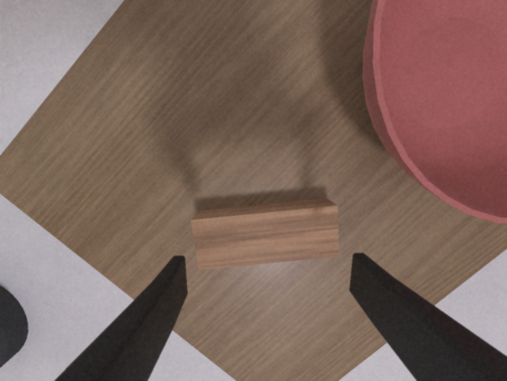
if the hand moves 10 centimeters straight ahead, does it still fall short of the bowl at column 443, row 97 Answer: No.
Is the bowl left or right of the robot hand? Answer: right
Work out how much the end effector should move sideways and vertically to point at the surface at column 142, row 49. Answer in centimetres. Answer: left: 8.4, up: 12.7
